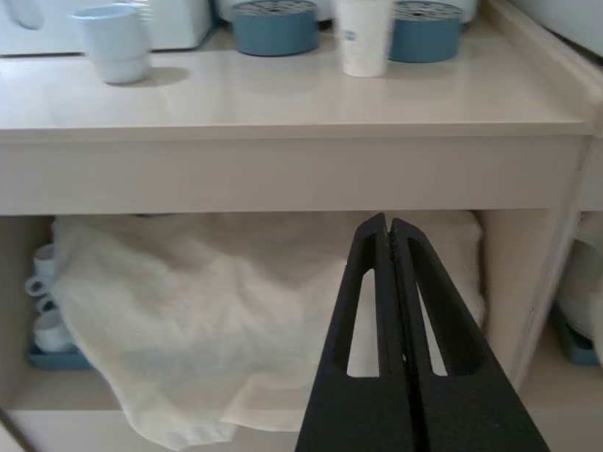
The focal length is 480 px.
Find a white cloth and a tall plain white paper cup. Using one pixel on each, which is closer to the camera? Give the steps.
White cloth: pixel (195, 293), depth ≈ 75.8 cm
Tall plain white paper cup: pixel (371, 10), depth ≈ 52.1 cm
Comparison: 52.1 < 75.8
Closer: tall plain white paper cup
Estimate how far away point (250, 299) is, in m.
0.75
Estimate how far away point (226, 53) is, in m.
0.66
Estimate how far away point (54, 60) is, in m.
0.64
